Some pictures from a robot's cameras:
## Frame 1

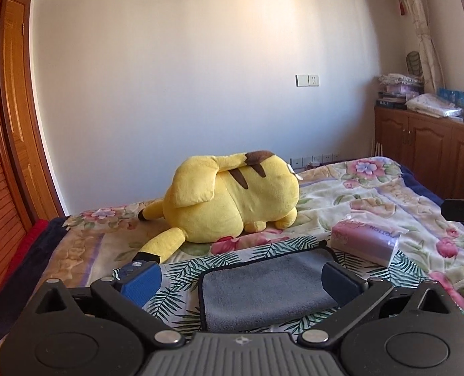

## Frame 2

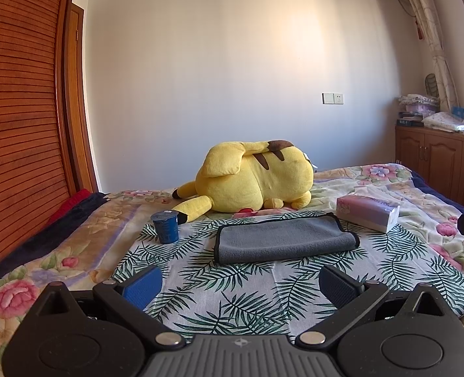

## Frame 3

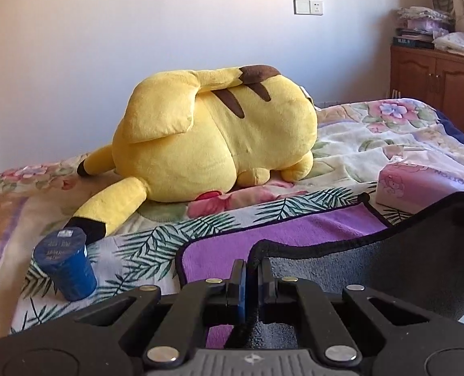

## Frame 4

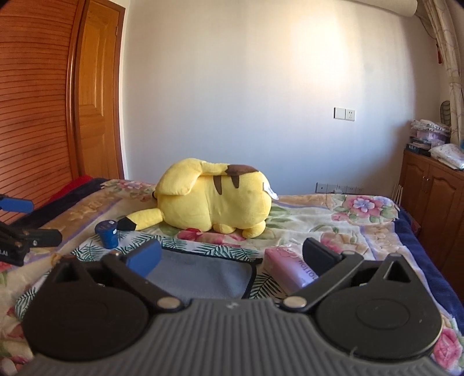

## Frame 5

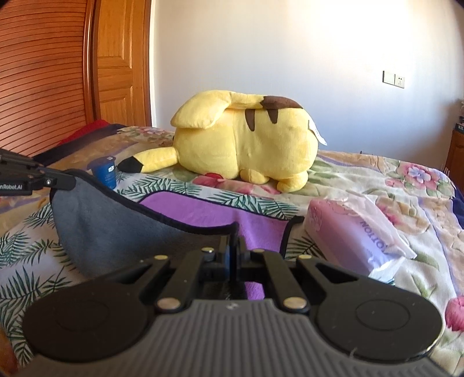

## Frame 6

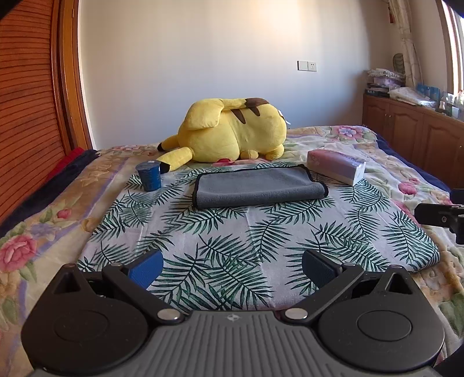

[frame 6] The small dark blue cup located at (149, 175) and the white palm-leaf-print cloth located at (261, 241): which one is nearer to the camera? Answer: the white palm-leaf-print cloth
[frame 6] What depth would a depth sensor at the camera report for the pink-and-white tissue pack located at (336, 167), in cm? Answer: roughly 51.9 cm
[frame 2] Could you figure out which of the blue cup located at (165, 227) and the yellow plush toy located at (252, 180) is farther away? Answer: the yellow plush toy
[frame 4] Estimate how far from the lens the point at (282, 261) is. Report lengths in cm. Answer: roughly 43.3 cm
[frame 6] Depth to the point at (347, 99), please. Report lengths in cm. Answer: roughly 158.5 cm
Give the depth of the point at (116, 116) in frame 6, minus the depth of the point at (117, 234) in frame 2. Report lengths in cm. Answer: 91.2 cm
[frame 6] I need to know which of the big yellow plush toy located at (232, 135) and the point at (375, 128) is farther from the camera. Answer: the point at (375, 128)
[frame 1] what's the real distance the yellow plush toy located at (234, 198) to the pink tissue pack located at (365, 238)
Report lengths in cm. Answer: roughly 34.7 cm
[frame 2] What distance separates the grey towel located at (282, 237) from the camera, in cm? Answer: roughly 51.7 cm
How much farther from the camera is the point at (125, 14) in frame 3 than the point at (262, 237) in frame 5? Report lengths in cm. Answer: 89.1 cm
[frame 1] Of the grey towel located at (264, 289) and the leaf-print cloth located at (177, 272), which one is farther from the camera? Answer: the leaf-print cloth
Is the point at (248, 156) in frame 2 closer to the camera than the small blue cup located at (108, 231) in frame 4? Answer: nope
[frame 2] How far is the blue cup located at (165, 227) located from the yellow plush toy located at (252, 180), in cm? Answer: roughly 32.4 cm
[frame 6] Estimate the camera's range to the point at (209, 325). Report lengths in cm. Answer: roughly 5.5 cm
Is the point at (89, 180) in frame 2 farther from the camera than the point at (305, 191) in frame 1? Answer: yep
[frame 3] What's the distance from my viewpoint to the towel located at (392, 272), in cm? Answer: roughly 19.2 cm
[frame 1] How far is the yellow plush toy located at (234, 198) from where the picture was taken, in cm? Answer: roughly 66.5 cm
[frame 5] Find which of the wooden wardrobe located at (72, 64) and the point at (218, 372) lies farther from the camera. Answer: the wooden wardrobe located at (72, 64)
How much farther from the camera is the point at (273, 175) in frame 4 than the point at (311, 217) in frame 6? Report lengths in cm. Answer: 125.9 cm
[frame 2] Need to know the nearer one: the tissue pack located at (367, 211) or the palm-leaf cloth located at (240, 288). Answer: the palm-leaf cloth
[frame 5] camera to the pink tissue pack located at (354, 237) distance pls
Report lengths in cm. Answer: roughly 23.2 cm
